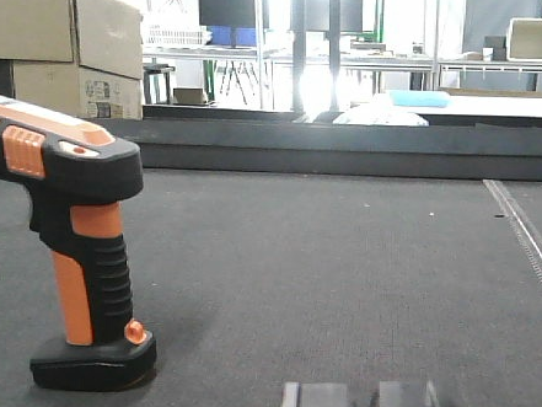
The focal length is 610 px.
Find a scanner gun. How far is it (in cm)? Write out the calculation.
Location: (87, 256)
Opposite edges: (50, 109), (71, 390)
Size in the image = sqrt((71 - 50)^2 + (390 - 109)^2) = 282 px
Physical size: about 18.0 cm
Depth = focal length * physical size / size in the image = 610 * 18.0 / 282 = 38.9 cm
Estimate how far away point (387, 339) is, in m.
0.481
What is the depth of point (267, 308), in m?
0.534
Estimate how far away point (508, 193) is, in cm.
89.4
